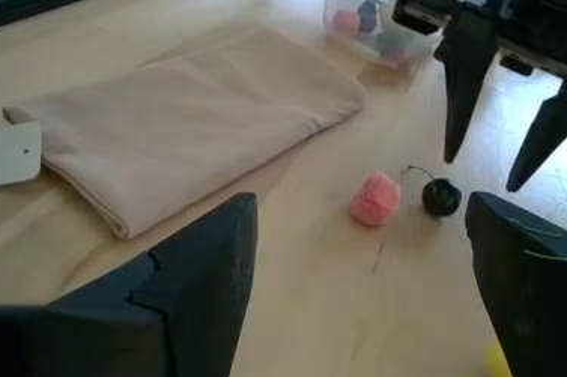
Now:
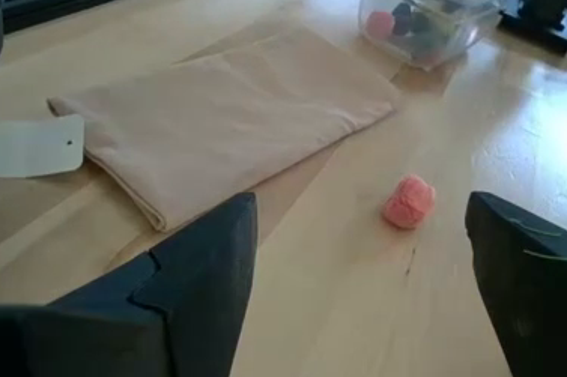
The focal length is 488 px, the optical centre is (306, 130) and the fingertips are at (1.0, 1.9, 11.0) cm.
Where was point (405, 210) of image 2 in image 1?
[371, 207]
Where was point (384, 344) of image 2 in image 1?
[353, 343]
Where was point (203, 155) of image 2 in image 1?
[167, 159]
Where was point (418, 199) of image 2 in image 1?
[384, 196]
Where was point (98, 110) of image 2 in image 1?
[56, 116]
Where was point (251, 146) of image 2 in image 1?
[216, 149]
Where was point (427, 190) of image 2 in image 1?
[392, 186]
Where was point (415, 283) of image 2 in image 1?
[383, 280]
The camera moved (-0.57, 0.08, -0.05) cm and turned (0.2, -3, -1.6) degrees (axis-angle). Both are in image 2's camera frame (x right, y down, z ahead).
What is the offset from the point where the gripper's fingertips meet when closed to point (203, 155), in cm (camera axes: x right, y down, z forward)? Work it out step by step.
In image 1: (167, 159)
Lens distortion: small
With the camera's turn undone = (167, 159) rotated by (-0.2, 3, 1.6) degrees = (193, 157)
Disparity in x = 193 - 203 = -10 px
Pixels from centre = 193 - 306 = -113 px
Depth = (focal length * move right - pixels from centre * move ahead) / disparity = (488 * (-0.57) - (-113) * (-0.05)) / (-10) = (-278.16 - 5.65) / (-10) = -283.81 / (-10) = 28.4 cm
Right of the camera = (x - centre x) * depth / focal length = (203 - 306) * 28.4 / 488 = -6.0 cm
Down from the camera = (y - centre y) * depth / focal length = (155 - 130) * 28.4 / 488 = 1.5 cm
Offset = (right, down, depth) - fingertips = (-6.0, 1.5, 28.4) - (1.0, 1.9, 11.0) = (-7.0, -0.4, 17.4) cm
Between the fingers? no
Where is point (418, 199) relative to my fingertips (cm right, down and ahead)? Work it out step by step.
In image 1: (384, 196)
Lens distortion: small
With the camera's turn undone = (384, 196) rotated by (-0.2, 3, 1.6) degrees = (409, 201)
Disparity in x = 409 - 418 = -9 px, too small to triangulate
Estimated depth: about 29.0 cm
Right of the camera = (x - centre x) * depth / focal length = (418 - 306) * 29.0 / 488 = 6.7 cm
Down from the camera = (y - centre y) * depth / focal length = (199 - 130) * 29.0 / 488 = 4.1 cm
Offset = (right, down, depth) - fingertips = (6.7, 4.1, 29.0) - (1.0, 1.9, 11.0) = (5.7, 2.2, 18.0) cm
Between the fingers? no
